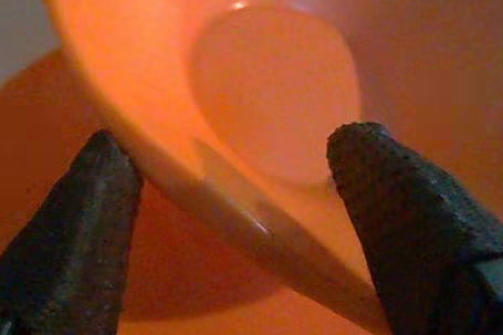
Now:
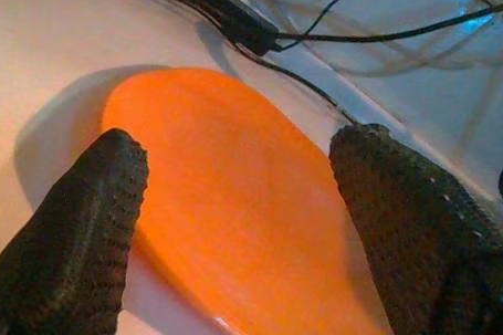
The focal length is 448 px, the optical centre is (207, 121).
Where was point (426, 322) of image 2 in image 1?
on the gripper
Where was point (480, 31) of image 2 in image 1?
out of view
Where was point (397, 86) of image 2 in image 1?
out of view
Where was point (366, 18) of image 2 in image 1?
out of view
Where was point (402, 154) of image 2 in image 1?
on the gripper
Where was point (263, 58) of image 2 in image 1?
out of view
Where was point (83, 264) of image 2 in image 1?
on the gripper
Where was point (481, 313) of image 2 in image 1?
on the gripper
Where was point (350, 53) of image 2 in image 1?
out of view
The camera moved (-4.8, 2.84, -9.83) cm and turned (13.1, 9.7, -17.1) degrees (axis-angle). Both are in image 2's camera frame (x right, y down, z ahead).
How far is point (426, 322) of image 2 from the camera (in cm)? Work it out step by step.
In image 1: it moves with the camera, so can't triangulate
Estimated depth ~ 6.6 cm
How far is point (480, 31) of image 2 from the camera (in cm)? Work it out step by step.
In image 1: out of view, so can't triangulate
Estimated depth ~ 48.1 cm
